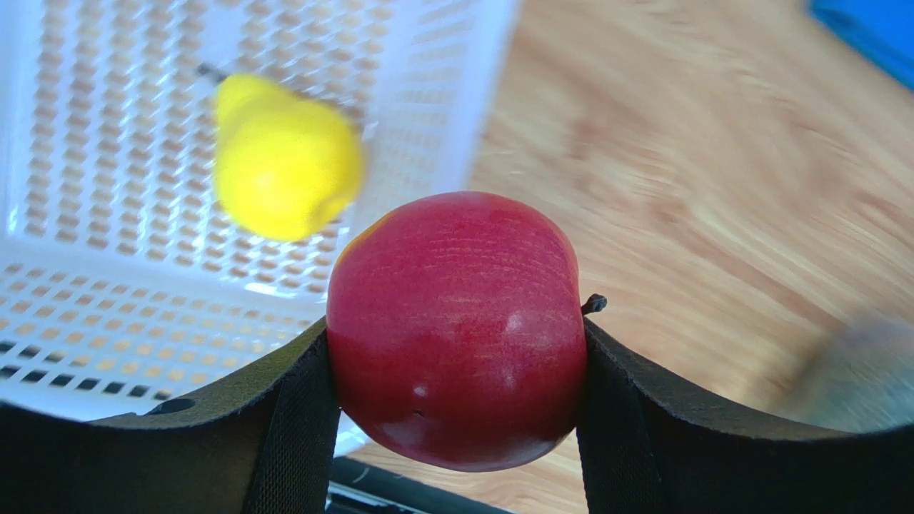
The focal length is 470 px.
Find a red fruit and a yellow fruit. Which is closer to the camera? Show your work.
Red fruit: pixel (456, 310), depth ≈ 10.7 cm
Yellow fruit: pixel (284, 161), depth ≈ 21.2 cm
Comparison: 10.7 < 21.2
Answer: red fruit
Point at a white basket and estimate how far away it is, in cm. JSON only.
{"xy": [107, 310], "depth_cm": 24.2}
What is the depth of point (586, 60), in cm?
30.1
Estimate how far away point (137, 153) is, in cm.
26.4
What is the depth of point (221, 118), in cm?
23.5
